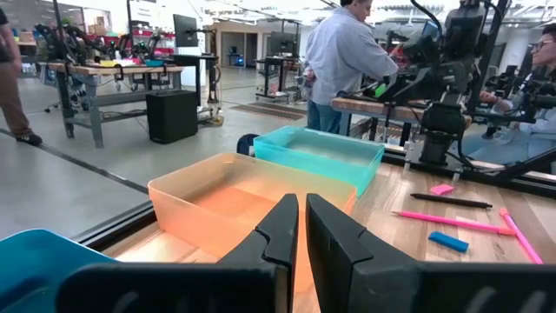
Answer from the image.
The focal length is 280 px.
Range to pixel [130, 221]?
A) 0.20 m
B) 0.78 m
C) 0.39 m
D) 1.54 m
C) 0.39 m
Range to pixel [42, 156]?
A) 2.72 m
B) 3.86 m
A) 2.72 m
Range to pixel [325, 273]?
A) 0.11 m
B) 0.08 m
B) 0.08 m
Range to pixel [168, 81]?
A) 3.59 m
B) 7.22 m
A) 3.59 m
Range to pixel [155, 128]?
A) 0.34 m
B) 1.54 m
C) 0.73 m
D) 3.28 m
D) 3.28 m
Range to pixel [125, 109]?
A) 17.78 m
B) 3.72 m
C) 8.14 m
B) 3.72 m
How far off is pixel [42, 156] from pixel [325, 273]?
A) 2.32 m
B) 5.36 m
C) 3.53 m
C) 3.53 m
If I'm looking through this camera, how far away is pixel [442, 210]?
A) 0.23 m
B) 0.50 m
B) 0.50 m
